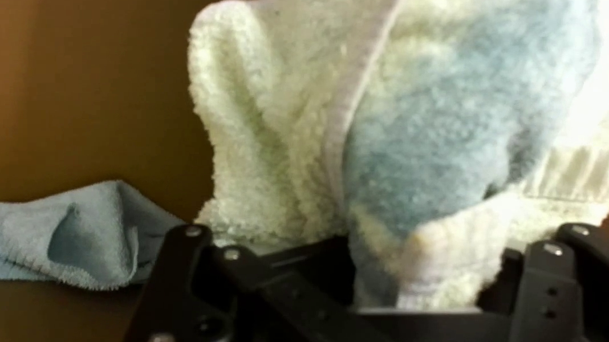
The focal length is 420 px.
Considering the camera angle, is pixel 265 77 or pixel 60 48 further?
pixel 60 48

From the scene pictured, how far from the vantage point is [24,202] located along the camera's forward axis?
368 millimetres

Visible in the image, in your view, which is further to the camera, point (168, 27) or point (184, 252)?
point (168, 27)

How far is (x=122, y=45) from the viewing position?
0.344 meters

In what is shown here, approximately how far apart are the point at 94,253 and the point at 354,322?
0.310 metres

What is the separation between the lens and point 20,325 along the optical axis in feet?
0.919

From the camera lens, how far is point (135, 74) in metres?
0.350

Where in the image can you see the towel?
(275, 127)

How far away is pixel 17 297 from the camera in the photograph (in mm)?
311

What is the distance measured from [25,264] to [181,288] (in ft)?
1.036

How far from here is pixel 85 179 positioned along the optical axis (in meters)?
0.366

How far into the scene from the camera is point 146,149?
36.5cm

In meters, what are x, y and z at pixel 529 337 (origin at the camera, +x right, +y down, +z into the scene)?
(0.041, 0.031, 0.078)

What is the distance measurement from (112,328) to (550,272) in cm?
30.0

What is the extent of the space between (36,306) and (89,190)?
0.098 metres

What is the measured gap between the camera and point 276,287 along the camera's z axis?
0.092 m

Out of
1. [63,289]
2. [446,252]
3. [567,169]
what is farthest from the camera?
[63,289]

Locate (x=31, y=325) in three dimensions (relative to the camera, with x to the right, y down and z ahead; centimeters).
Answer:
(-19.0, 10.7, 28.5)
